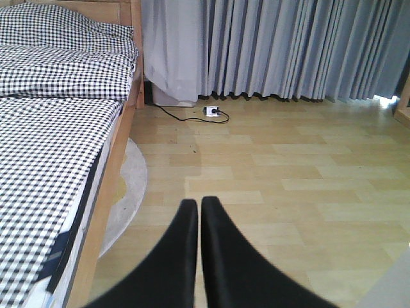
The camera is separated from the bed at <58, 122> by 1.1 m.
From where the picture was taken, the grey curtains at <288, 45> is about 2.5 m away.
The distance of the bed at <58, 122> from the grey curtains at <288, 45> is about 2.0 m.
The distance between the lens and the spot at pixel <239, 11> is 2.3 m.
